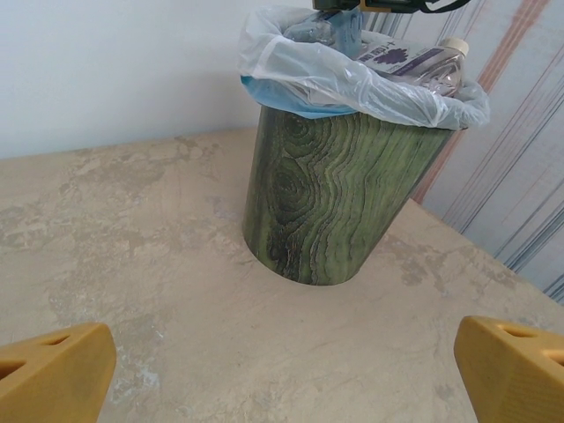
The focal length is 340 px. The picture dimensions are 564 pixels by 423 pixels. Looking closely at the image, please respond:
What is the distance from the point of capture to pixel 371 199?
14.37 inches

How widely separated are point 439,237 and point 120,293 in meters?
0.517

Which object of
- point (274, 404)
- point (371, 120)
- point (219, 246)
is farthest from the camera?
point (219, 246)

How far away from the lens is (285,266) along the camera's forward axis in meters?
0.437

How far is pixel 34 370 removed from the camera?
0.068m

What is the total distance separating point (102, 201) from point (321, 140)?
0.322 m

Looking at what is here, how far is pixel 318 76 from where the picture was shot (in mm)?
269

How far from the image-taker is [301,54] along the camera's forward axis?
0.889 feet

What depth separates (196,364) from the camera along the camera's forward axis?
12.97 inches

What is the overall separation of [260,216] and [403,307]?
0.745 feet

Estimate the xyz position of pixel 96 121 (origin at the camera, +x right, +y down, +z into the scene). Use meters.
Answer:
(-0.300, -0.145, 0.562)

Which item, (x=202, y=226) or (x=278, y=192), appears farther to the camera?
(x=202, y=226)

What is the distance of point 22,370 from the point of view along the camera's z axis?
0.067 meters

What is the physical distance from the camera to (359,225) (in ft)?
1.277

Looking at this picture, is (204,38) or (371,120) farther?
(204,38)

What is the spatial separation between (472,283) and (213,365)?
1.369 ft

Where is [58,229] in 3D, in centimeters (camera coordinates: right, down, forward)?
(-26.7, 2.5, 41.4)

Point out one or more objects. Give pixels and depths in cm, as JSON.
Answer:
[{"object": "purple-labelled bottle", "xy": [410, 62], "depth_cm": 31.7}]
